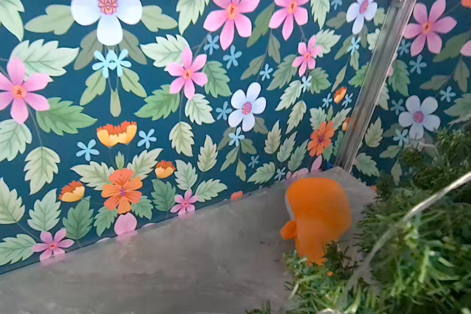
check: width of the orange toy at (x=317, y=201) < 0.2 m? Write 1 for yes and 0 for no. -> 1
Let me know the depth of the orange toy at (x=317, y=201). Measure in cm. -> 61.3 cm
